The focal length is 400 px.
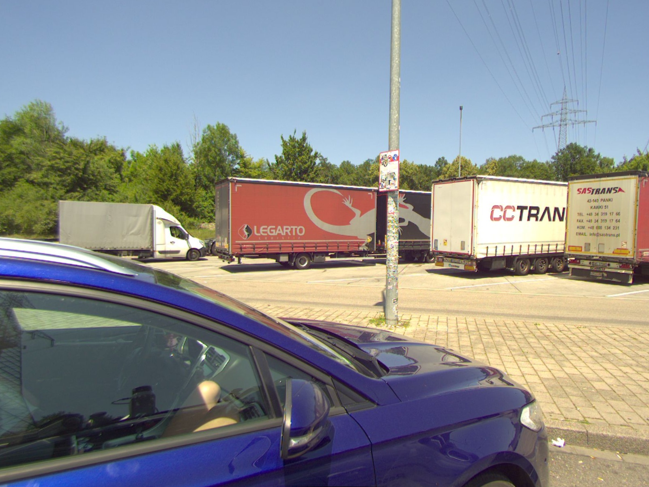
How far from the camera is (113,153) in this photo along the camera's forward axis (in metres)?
44.2

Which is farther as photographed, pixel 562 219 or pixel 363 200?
pixel 363 200

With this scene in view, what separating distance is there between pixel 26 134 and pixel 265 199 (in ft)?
121

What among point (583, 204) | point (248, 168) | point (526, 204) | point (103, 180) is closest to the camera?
point (583, 204)

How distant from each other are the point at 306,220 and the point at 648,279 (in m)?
14.3

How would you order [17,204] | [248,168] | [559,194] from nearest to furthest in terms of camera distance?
[559,194], [17,204], [248,168]

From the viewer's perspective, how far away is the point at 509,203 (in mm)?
16557

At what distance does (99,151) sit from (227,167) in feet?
47.7

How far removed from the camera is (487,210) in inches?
629

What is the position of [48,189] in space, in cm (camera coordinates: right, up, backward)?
(-2406, 452, -3594)

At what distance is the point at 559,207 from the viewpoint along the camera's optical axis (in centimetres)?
1822

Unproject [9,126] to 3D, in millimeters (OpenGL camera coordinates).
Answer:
(-33870, 12048, -44502)

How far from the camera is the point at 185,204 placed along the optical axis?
127 feet

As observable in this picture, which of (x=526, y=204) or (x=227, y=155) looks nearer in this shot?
(x=526, y=204)

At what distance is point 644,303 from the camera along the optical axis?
389 inches

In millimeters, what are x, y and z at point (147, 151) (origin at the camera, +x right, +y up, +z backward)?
(-19322, 9676, -44685)

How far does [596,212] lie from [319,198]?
1162 cm

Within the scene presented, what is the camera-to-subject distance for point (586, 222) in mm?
15239

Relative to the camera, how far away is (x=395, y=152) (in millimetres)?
6435

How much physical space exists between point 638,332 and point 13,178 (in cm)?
5721

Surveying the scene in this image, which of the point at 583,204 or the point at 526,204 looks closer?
the point at 583,204

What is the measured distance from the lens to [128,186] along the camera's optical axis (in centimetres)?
4122

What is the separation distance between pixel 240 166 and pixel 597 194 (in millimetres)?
33577
